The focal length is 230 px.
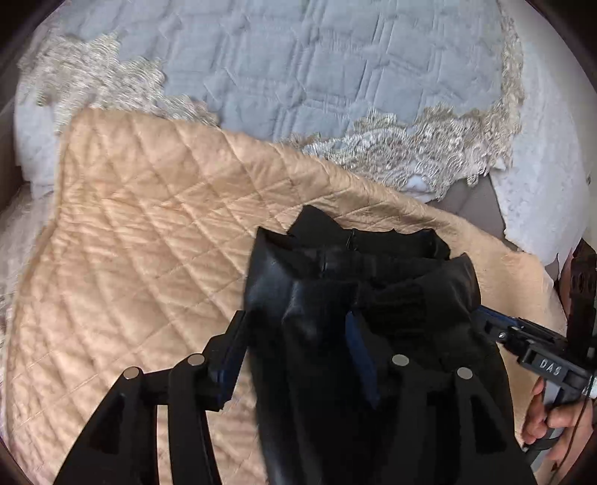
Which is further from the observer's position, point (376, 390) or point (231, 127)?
point (231, 127)

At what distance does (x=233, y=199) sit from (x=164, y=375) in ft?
0.437

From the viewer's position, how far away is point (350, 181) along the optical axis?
191mm

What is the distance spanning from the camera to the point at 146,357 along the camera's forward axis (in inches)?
3.87

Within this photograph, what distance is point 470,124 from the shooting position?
172 mm

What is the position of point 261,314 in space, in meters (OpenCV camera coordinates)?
(-0.019, 0.032, 0.126)

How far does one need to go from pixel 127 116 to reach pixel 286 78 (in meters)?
0.128

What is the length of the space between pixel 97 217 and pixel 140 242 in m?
0.048

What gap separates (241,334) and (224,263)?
66mm

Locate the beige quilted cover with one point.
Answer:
(142, 231)

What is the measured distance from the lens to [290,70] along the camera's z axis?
13.9 centimetres

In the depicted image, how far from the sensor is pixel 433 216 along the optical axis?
0.238 m

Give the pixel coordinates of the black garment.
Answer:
(358, 299)

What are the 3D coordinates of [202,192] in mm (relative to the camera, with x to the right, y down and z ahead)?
(-68, -48, 156)

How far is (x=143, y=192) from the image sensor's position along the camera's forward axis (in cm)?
13.9

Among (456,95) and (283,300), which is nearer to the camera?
(283,300)

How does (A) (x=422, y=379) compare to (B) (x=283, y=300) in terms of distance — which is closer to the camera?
(A) (x=422, y=379)

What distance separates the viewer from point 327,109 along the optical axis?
16.2 centimetres

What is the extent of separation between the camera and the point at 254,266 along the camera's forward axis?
13.7 centimetres
